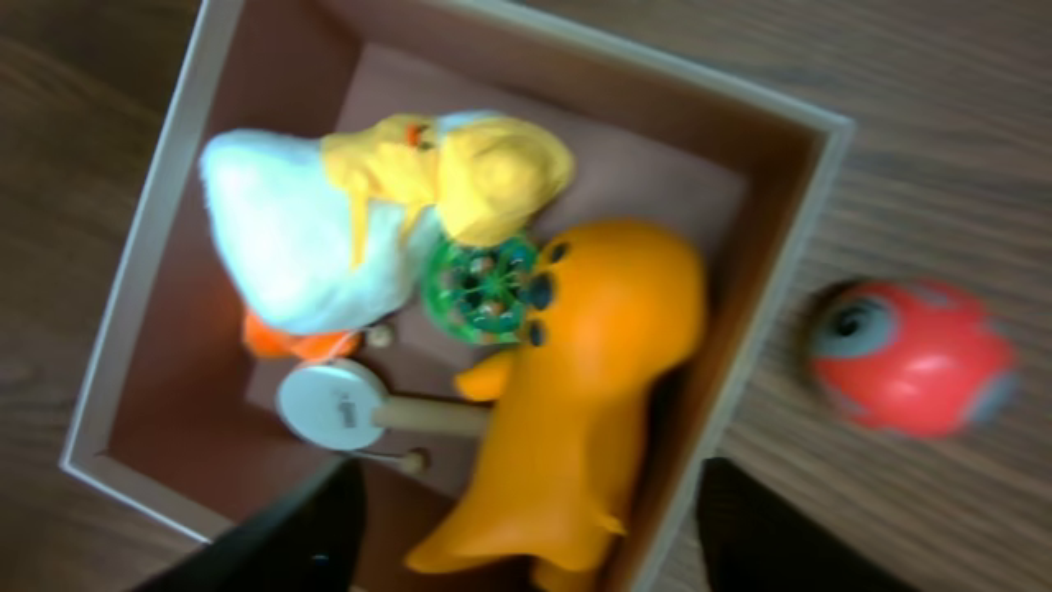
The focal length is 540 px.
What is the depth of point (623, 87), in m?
0.175
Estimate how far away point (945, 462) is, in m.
0.222
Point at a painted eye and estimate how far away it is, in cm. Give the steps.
Location: (857, 329)
Edges: (817, 328), (898, 328)
Size in the image = 898 − 817 = 81 px
Actual size ≈ 2.8 cm
Distance from the camera = focal length × actual size / size in the image = 540 × 2.8 / 81 = 18.7 cm
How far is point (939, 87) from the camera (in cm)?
21.5
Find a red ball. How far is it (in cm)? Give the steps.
Location: (911, 351)
Edges: (913, 282), (913, 434)
Size in the image = 434 − 282 = 152 px
Actual size ≈ 5.3 cm
Distance from the camera = focal length × actual size / size in the image = 540 × 5.3 / 152 = 18.8 cm
